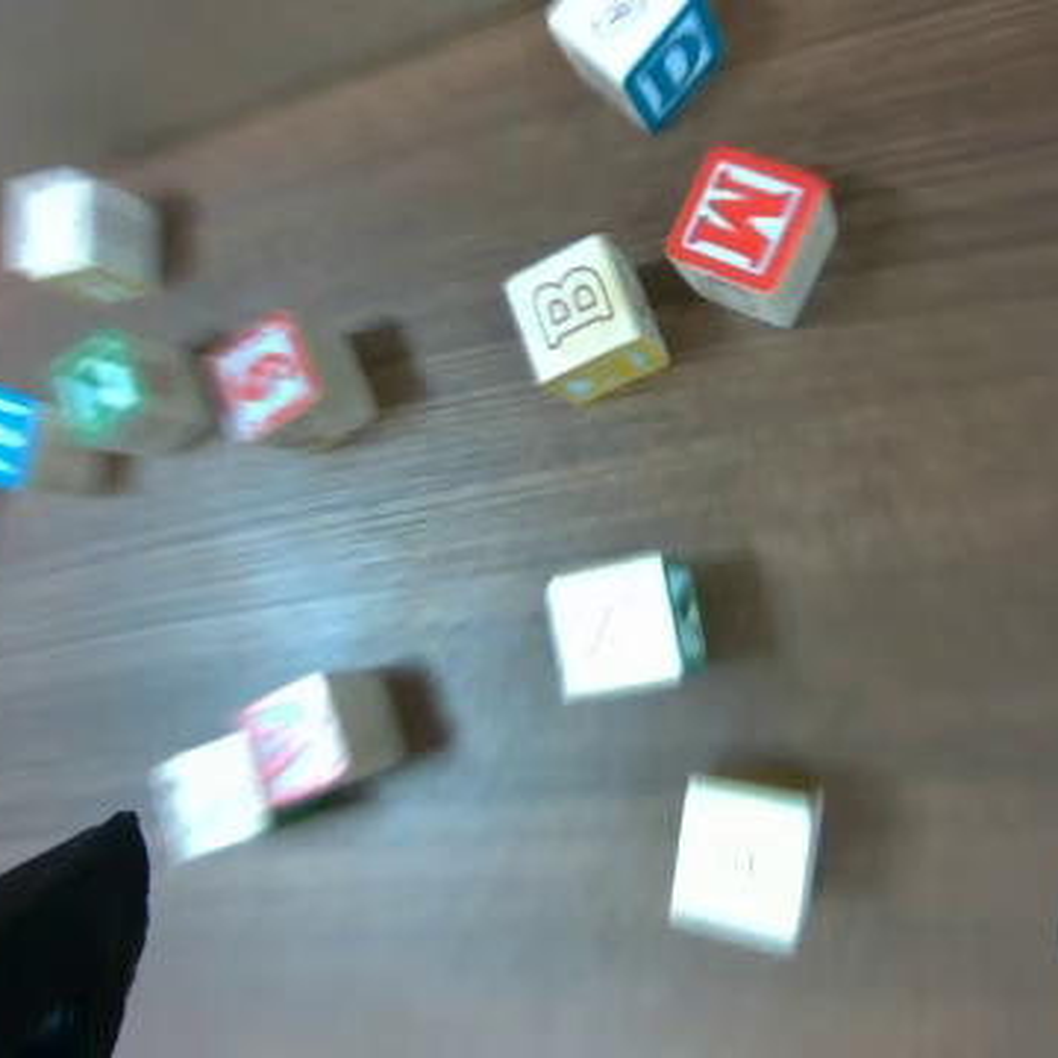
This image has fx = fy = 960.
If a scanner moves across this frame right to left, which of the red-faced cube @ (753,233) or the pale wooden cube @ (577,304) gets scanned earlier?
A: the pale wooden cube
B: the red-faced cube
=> B
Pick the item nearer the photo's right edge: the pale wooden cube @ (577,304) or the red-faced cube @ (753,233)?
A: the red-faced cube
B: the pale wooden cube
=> A
